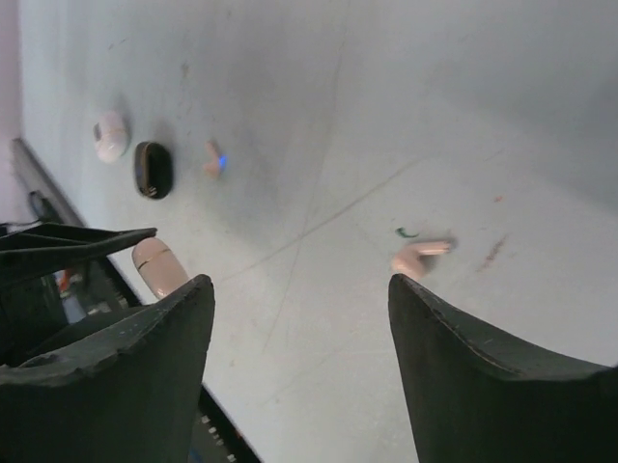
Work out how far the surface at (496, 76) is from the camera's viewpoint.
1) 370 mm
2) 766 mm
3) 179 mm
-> 3)
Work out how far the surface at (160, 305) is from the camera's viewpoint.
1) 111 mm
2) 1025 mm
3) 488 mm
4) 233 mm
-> 1)
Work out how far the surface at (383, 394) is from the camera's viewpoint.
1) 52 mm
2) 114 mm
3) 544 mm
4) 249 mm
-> 4)
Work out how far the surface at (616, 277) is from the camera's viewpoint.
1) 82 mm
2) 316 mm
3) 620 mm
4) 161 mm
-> 4)
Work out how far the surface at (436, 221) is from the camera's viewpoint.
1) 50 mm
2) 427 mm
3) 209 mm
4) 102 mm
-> 3)
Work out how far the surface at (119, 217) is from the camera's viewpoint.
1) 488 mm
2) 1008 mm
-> 1)
